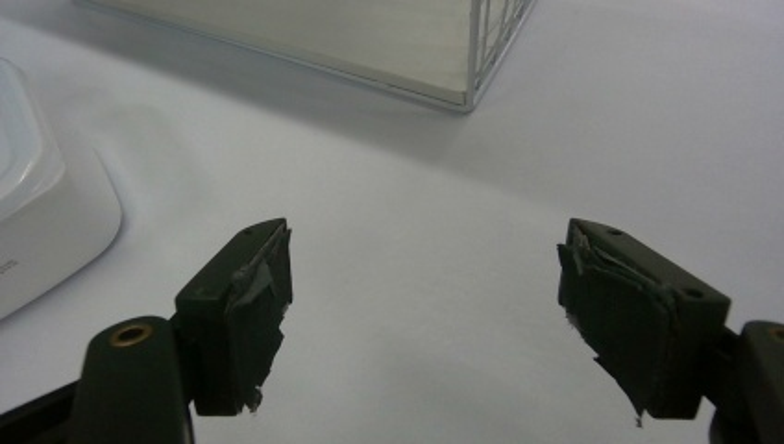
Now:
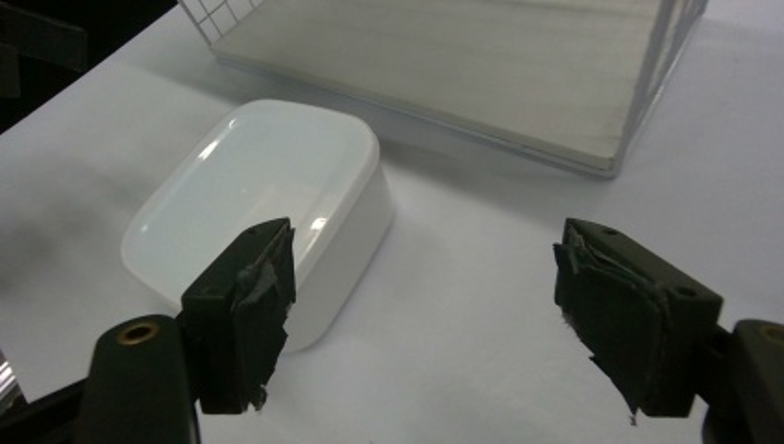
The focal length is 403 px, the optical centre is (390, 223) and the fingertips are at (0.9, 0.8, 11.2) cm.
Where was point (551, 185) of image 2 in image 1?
[414, 122]
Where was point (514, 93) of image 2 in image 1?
[381, 34]
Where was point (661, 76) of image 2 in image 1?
[510, 22]
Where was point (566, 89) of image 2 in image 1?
[429, 31]
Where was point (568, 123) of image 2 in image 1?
[429, 61]
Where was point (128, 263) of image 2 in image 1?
out of view
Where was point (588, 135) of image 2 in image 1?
[446, 72]
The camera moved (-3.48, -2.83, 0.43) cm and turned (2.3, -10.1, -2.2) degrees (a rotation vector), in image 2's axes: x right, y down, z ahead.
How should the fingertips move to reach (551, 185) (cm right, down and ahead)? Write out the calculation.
Same point in image 1: (414, 122)
Lens distortion: small
Without the rotation = (414, 122) rotated by (-2.3, 10.1, 2.2) degrees = (490, 139)
Disparity in x = 490 - 551 = -61 px
Pixels from centre = 490 - 390 = 100 px
Depth = (focal length * move right - pixels from centre * move ahead) / disparity = (403 * (-3.48) - 100 * 0.43) / (-61) = (-1402.44 - 43) / (-61) = -1445.44 / (-61) = 23.7 cm
Right of the camera = (x - centre x) * depth / focal length = (551 - 390) * 23.7 / 403 = 9.5 cm
Down from the camera = (y - centre y) * depth / focal length = (185 - 223) * 23.7 / 403 = -2.2 cm
From the fingertips = (right, down, depth) - fingertips = (9.5, -2.2, 23.7) - (0.9, 0.8, 11.2) = (8.6, -3.0, 12.5) cm
Between the fingers? no
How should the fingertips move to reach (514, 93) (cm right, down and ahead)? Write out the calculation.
Same point in image 1: (381, 34)
Lens distortion: small
Without the rotation = (381, 34) rotated by (-2.3, 10.1, 2.2) degrees = (459, 52)
Disparity in x = 459 - 514 = -55 px
Pixels from centre = 459 - 390 = 69 px
Depth = (focal length * move right - pixels from centre * move ahead) / disparity = (403 * (-3.48) - 69 * 0.43) / (-55) = (-1402.44 - 29.67) / (-55) = -1432.11 / (-55) = 26.0 cm
Right of the camera = (x - centre x) * depth / focal length = (514 - 390) * 26.0 / 403 = 8.0 cm
Down from the camera = (y - centre y) * depth / focal length = (93 - 223) * 26.0 / 403 = -8.4 cm
From the fingertips = (right, down, depth) - fingertips = (8.0, -8.4, 26.0) - (0.9, 0.8, 11.2) = (7.1, -9.2, 14.8) cm
Between the fingers? no
